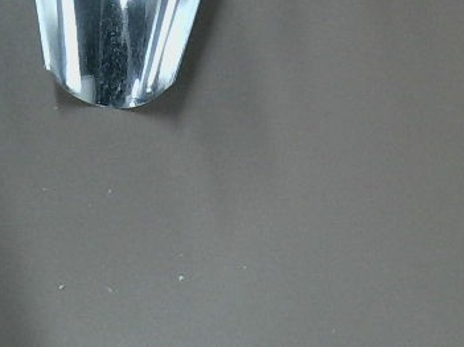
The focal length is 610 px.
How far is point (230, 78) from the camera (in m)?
0.334
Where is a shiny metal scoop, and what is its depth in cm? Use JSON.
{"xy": [120, 23], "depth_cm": 31.3}
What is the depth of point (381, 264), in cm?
34.6
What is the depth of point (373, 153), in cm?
34.0
